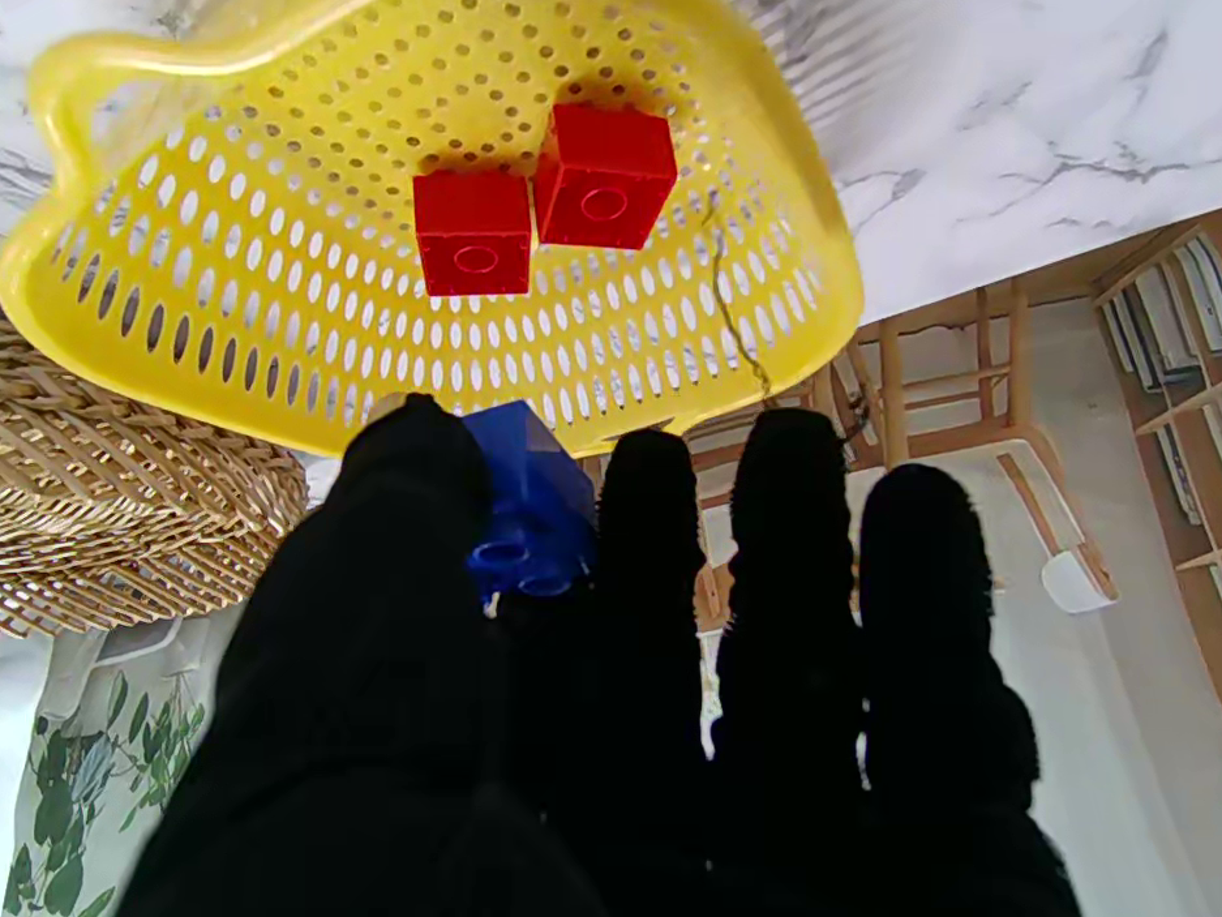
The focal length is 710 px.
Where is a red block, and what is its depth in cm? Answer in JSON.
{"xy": [607, 170], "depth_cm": 18.1}
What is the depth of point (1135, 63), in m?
0.20
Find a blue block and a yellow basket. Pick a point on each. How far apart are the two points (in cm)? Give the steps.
Blue block: pixel (531, 558), depth ≈ 12.2 cm
Yellow basket: pixel (206, 268), depth ≈ 18.1 cm
Difference across the image ≈ 11.4 cm
Depth difference = 18.1 − 12.2 = 5.9 cm
Straight-line distance = √(difference across the image² + depth difference²) = √(11.4² + 5.9²) = 12.8 cm
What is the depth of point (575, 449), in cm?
24.5
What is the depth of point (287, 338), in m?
0.21
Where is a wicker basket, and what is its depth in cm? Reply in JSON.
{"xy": [9, 470], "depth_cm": 22.0}
